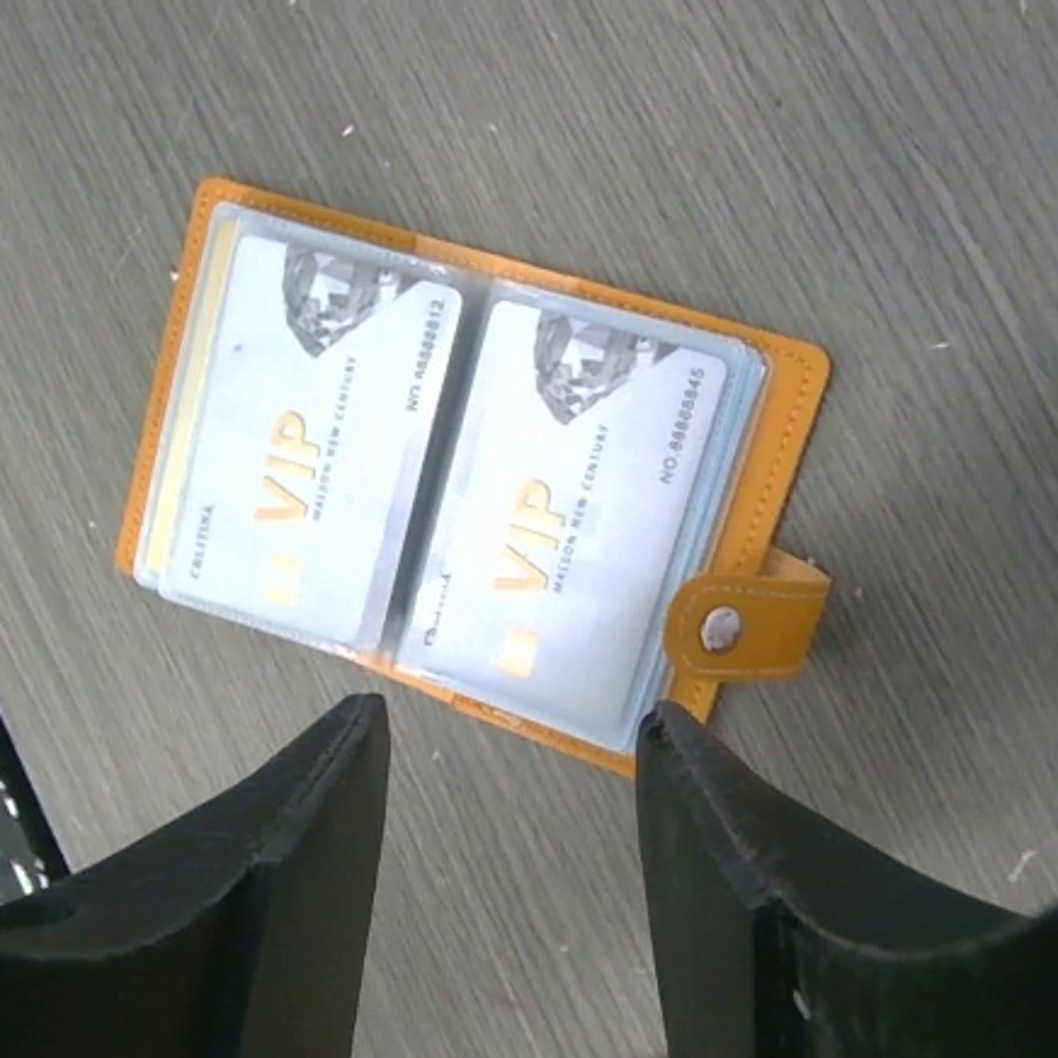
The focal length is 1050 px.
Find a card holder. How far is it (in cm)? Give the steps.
Pixel: (505, 438)
Opposite edges: (429, 693), (546, 272)
Apparent size = sqrt((546 - 429)^2 + (693 - 272)^2) = 437 px
Physical size: about 10.0 cm
Distance = focal length * physical size / apparent size = 1050 * 10.0 / 437 = 24.0 cm
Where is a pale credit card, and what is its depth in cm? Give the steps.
Pixel: (321, 387)
Opposite edges: (253, 618), (343, 253)
Apparent size = sqrt((343 - 253)^2 + (618 - 253)^2) = 376 px
Physical size: about 8.7 cm
Distance = focal length * physical size / apparent size = 1050 * 8.7 / 376 = 24.3 cm
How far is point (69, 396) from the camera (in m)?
0.285
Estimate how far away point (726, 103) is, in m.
0.222
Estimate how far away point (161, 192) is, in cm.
26.8
